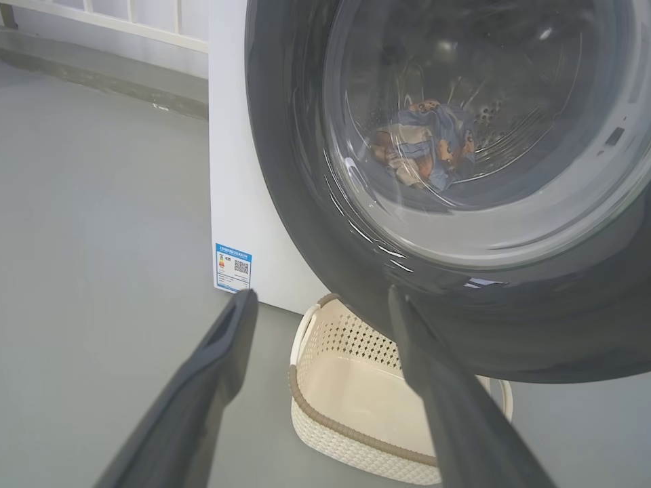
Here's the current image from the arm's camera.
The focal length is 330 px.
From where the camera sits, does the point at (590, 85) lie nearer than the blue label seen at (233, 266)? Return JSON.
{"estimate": true}

